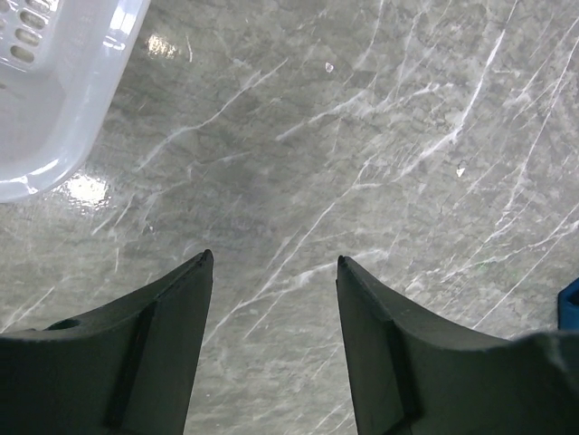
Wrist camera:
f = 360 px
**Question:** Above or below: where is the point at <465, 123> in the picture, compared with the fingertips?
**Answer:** above

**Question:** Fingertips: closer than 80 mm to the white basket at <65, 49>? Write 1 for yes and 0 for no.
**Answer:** 0

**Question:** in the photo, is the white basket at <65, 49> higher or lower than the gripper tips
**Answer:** higher

